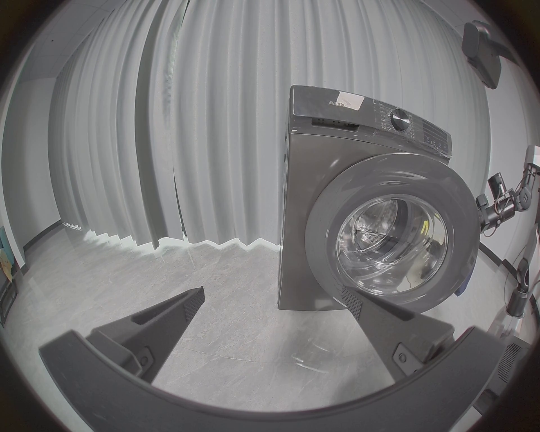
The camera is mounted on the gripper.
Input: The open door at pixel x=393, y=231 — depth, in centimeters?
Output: Around 46.2 centimeters
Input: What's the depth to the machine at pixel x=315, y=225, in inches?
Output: Around 15.0 inches
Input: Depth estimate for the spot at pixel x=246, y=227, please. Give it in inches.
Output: Around 40.5 inches
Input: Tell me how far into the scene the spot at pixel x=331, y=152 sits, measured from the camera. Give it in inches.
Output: Around 13.0 inches
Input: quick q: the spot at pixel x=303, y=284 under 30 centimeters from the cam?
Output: No
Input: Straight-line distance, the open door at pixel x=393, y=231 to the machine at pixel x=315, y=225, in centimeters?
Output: Around 36.7 centimeters
